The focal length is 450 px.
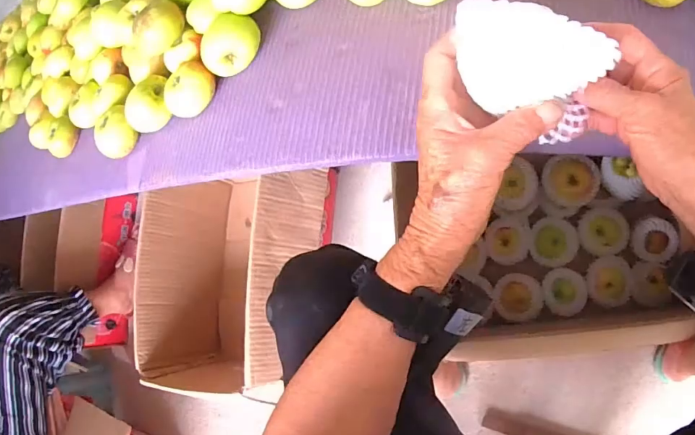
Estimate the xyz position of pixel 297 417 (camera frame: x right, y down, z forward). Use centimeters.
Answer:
(-4.0, 13.0, 28.1)

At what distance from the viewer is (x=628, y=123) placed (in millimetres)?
213

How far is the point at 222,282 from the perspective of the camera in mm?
963

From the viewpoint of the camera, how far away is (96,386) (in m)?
1.118

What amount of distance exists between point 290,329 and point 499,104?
0.223m

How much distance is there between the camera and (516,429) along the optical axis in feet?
2.088

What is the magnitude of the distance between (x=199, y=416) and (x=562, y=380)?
2.636 feet

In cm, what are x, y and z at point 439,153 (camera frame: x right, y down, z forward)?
(5.3, -3.8, 25.9)

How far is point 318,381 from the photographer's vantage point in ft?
0.926

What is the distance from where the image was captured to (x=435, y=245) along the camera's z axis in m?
0.264

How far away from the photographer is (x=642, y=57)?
21.8 centimetres

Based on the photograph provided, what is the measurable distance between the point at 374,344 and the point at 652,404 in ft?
1.955

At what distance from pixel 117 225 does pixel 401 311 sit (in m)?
1.029

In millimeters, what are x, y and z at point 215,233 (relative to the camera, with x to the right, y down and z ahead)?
(-288, 25, 934)

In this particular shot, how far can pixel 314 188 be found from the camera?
715 mm

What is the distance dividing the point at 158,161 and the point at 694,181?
0.521 meters

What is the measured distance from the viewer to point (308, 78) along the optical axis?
0.429m
